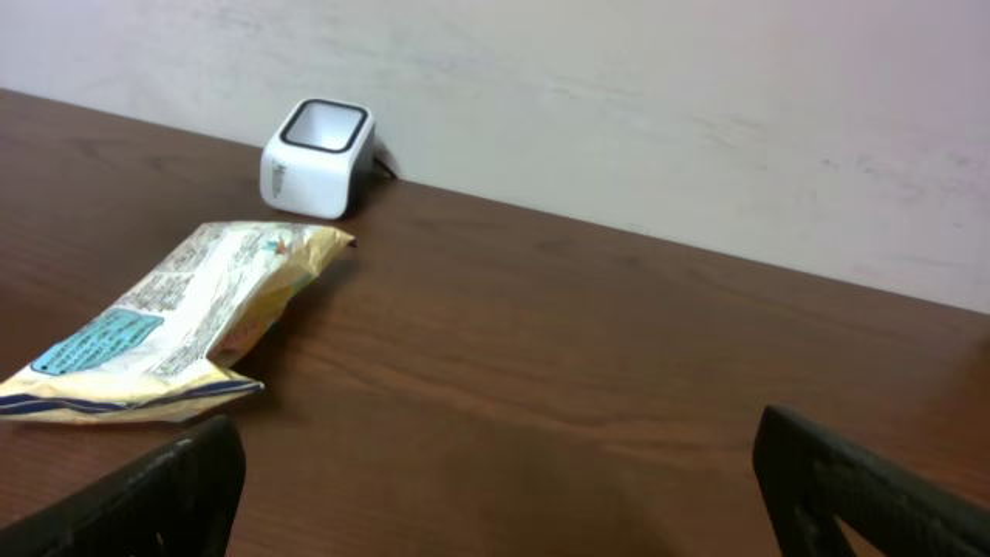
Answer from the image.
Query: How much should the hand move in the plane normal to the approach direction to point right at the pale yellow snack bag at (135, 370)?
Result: 0.177 m to the left and 0.074 m down.
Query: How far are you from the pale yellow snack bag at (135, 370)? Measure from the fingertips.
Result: 0.233 m.
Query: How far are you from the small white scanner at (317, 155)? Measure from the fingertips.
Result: 0.447 m.
